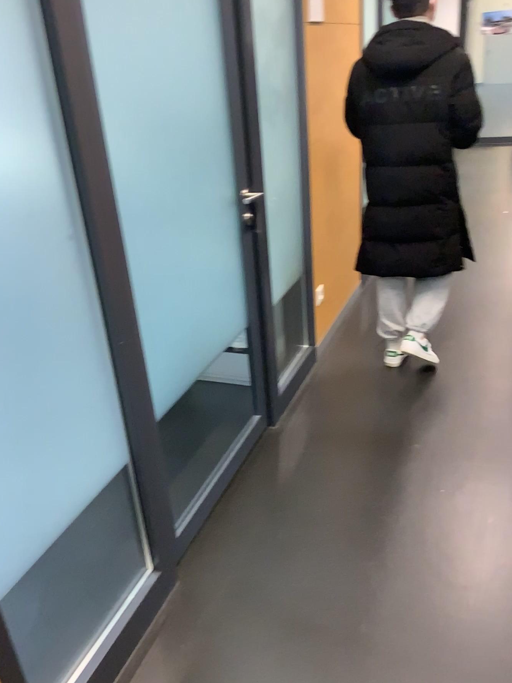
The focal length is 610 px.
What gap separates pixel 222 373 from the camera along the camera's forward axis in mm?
3054

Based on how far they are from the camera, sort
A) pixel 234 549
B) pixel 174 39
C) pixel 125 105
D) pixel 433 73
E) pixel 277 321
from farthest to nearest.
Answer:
1. pixel 277 321
2. pixel 433 73
3. pixel 234 549
4. pixel 174 39
5. pixel 125 105

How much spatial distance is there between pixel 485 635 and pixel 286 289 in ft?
5.33

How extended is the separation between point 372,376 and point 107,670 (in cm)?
184

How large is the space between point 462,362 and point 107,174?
2.22 metres

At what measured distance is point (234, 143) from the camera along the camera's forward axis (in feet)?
6.89

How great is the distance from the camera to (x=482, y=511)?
2091 mm

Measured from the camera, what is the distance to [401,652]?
5.34ft

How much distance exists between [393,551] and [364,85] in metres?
1.85

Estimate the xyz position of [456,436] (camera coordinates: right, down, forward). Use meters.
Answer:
(0.82, 0.39, 2.50)

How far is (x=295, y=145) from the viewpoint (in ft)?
8.60

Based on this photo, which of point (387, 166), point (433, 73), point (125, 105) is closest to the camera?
point (125, 105)

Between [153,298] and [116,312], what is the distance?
237 mm

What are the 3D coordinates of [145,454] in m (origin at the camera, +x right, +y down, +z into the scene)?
(-0.30, 0.30, 1.65)

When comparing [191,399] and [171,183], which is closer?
[171,183]

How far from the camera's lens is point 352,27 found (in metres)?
3.13

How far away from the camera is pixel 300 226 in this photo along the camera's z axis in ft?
9.12

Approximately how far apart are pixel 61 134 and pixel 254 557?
1391 millimetres

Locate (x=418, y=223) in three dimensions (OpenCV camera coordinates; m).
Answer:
(0.71, -0.52, 2.68)

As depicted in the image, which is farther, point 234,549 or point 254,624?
point 234,549

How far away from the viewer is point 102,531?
2.13 m

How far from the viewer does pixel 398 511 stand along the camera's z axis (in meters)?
2.13
